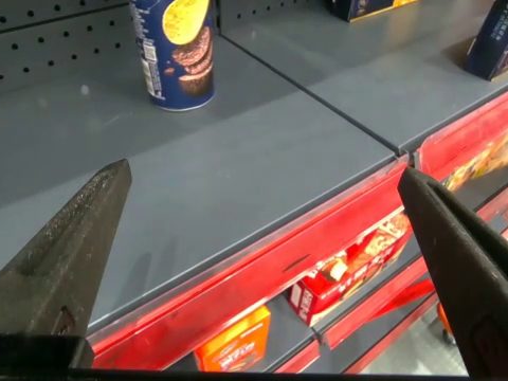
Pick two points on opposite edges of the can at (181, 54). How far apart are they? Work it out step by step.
Actual span ≈ 5.5 cm
Edges: (141, 55), (211, 54)
Span in the image = sqrt((211 - 141)^2 + (55 - 54)^2) = 70 px
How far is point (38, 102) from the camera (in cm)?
30.5
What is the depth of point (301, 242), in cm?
23.8
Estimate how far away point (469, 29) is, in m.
0.431
